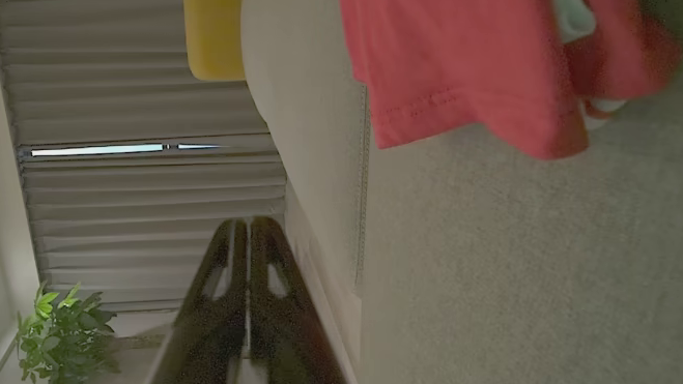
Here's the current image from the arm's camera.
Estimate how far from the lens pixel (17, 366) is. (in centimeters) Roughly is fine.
About 340 cm.
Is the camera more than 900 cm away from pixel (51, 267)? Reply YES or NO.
NO
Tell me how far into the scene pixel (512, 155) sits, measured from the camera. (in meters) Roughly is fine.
Somewhere near 0.21 m.
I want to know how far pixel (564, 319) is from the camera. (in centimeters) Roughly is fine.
About 19 cm from the camera.
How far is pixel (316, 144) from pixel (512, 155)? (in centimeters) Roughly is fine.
It's about 52 cm.
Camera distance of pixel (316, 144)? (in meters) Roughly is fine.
Depth: 0.72 m.
